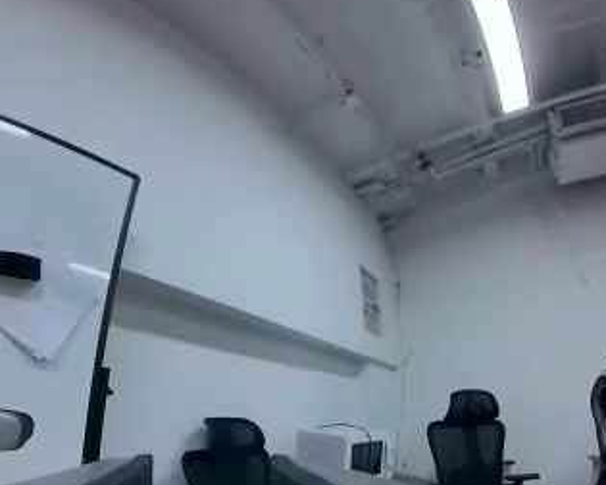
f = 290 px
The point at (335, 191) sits 252.2 cm from the camera.
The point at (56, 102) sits 77.5 cm from the camera.
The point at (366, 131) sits 243.7 cm from the camera.
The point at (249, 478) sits 89.5 cm from the camera.
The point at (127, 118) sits 101.9 cm from the camera.
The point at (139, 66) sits 117.7 cm from the camera.
